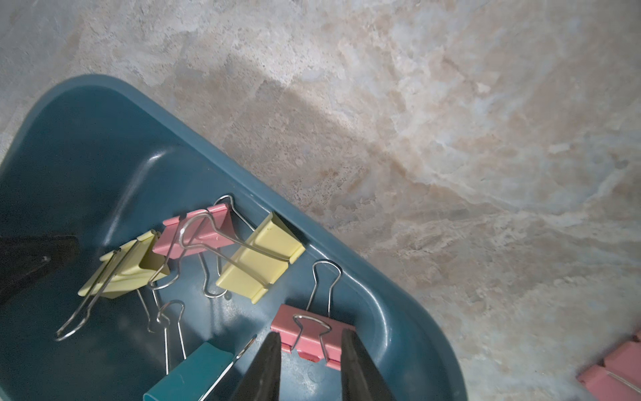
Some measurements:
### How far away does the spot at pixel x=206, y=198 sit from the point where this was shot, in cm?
16.6 cm

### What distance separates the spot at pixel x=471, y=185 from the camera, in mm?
139 mm

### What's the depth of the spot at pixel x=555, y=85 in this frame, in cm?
13.3 cm

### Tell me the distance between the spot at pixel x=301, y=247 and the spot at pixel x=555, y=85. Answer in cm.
17.6 cm

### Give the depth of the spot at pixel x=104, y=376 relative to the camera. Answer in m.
0.141 m

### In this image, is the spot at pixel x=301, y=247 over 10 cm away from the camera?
yes

